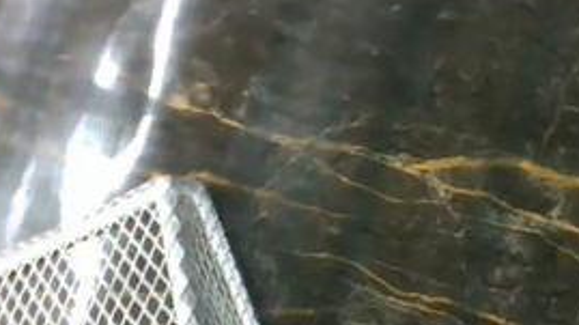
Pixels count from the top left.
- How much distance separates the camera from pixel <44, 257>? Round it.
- 33cm
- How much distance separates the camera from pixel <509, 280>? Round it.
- 29cm
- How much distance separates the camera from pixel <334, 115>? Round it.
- 31cm
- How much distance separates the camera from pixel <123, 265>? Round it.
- 32cm
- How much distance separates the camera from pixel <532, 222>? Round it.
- 29cm
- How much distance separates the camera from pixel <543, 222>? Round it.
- 28cm
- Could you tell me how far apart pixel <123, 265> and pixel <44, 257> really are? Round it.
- 3cm
